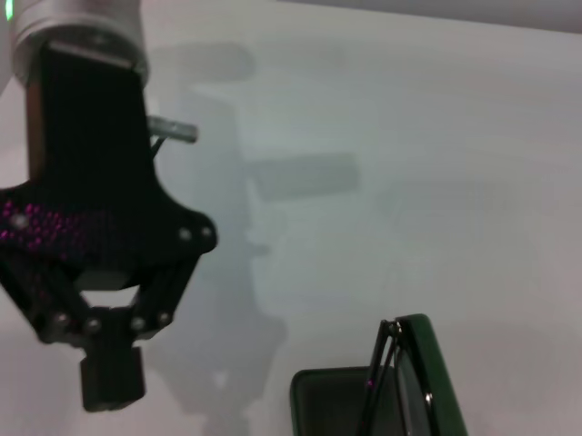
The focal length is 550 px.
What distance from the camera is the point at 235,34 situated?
1.825ft

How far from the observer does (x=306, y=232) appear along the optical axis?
1.350 ft

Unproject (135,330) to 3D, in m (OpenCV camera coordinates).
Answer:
(-0.062, 0.043, 0.213)

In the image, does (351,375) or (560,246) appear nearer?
(351,375)

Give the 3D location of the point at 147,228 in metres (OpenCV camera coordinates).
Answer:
(-0.059, 0.003, 0.217)

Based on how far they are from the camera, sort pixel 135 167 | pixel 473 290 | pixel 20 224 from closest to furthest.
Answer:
pixel 20 224
pixel 135 167
pixel 473 290

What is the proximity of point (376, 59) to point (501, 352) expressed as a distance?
1.060 feet

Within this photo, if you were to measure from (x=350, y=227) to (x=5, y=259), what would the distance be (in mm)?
269

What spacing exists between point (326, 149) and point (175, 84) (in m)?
0.150

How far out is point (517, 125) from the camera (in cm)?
52.5

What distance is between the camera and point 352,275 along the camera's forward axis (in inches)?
15.45

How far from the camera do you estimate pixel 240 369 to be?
338 millimetres

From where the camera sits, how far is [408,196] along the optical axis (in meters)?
0.448

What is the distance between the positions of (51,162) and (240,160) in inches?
9.69

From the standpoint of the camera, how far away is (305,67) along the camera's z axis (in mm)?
538

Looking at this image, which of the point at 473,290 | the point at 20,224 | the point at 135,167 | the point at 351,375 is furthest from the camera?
the point at 473,290

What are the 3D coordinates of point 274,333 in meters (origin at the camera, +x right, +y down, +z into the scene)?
(-0.015, 0.074, 0.356)

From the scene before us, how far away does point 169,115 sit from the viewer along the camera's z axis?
0.469 metres

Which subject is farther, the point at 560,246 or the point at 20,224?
the point at 560,246

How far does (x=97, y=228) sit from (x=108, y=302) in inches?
6.51

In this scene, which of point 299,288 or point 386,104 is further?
point 386,104

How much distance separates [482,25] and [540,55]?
73mm

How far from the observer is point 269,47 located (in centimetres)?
55.1
